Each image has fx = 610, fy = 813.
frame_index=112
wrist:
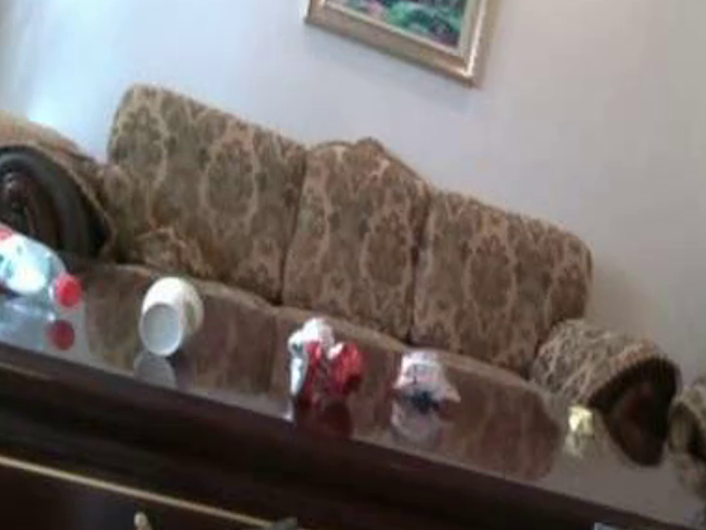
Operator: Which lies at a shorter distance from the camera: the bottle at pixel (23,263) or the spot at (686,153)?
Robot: bottle at pixel (23,263)
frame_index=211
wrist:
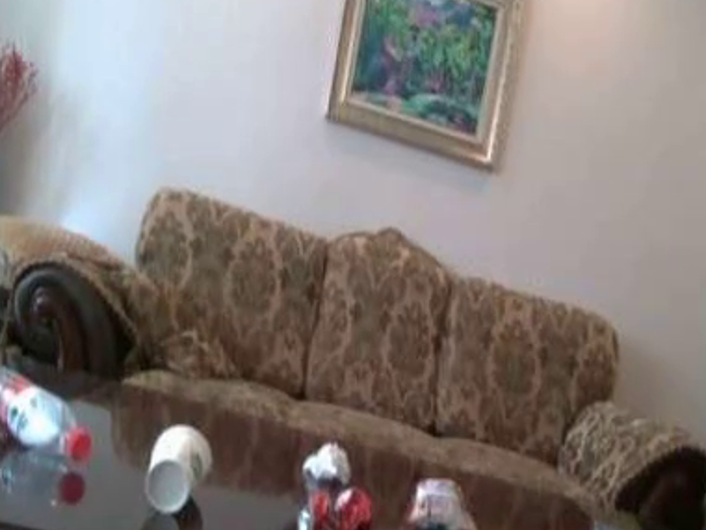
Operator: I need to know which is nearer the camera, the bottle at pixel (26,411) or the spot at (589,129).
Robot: bottle at pixel (26,411)
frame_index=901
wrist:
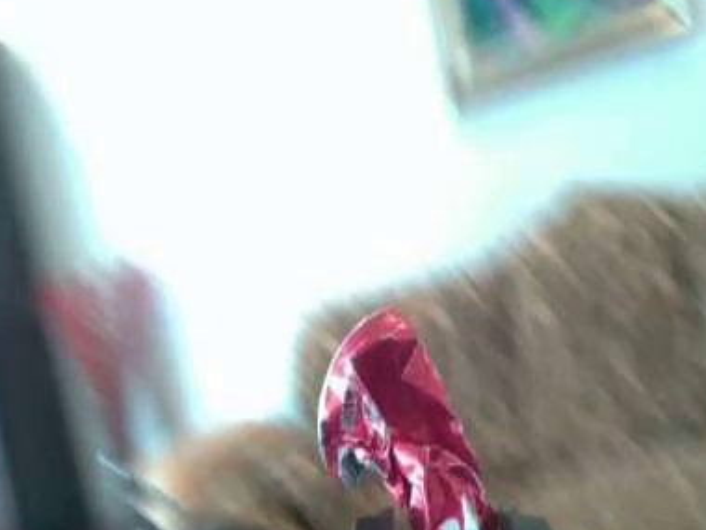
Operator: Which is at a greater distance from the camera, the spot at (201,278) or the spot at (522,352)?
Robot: spot at (201,278)
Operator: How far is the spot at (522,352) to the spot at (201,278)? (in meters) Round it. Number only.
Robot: 0.7
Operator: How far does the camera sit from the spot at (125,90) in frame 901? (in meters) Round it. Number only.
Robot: 1.3
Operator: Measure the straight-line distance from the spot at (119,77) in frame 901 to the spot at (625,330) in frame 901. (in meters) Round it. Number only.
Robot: 1.1
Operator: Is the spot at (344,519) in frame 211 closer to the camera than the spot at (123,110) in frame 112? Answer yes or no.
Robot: Yes.
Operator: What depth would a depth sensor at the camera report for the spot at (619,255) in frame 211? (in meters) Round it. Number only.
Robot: 3.0
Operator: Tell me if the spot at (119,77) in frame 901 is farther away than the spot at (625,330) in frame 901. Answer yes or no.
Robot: Yes.
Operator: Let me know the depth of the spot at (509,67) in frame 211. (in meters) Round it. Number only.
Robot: 3.0
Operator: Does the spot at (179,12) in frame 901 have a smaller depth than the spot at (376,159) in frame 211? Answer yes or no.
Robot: Yes.
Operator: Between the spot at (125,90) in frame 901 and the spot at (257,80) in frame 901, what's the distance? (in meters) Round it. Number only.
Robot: 0.3
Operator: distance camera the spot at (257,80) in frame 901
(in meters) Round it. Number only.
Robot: 1.2
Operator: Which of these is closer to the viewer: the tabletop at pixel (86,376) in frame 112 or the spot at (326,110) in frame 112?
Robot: tabletop at pixel (86,376) in frame 112
